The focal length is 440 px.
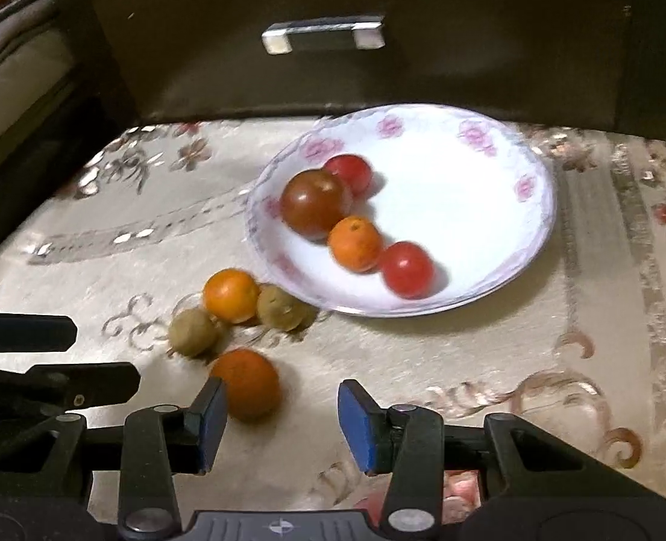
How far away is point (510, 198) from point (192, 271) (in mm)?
207

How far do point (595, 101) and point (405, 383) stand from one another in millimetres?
247

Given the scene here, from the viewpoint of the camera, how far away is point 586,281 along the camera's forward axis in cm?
22.1

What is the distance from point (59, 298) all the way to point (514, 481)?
32.3 cm

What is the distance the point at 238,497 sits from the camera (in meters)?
0.183

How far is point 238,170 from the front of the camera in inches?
13.54

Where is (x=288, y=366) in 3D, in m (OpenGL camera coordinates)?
(-0.023, -0.050, -0.227)

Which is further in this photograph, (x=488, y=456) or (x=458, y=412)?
(x=458, y=412)

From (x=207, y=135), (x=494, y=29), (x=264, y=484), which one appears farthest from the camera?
(x=207, y=135)

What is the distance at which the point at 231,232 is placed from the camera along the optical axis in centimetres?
30.2

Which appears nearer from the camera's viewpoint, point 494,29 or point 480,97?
point 494,29

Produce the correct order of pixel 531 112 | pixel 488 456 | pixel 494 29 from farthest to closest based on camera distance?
pixel 531 112 > pixel 494 29 > pixel 488 456

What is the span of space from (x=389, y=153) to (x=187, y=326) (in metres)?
0.181

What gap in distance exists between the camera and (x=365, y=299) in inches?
9.10

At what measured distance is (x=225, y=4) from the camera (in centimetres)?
30.1

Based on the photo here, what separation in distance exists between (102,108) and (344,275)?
361 millimetres

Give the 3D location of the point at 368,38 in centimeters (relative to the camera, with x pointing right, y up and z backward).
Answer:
(2.8, 16.1, -28.1)

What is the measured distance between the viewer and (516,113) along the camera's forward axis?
0.997ft

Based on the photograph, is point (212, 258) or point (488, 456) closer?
point (488, 456)

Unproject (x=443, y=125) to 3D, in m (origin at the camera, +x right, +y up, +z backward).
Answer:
(0.079, 0.101, -0.294)

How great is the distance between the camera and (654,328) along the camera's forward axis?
192 mm

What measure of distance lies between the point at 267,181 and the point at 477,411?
18.6 cm

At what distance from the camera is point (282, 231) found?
0.877 feet
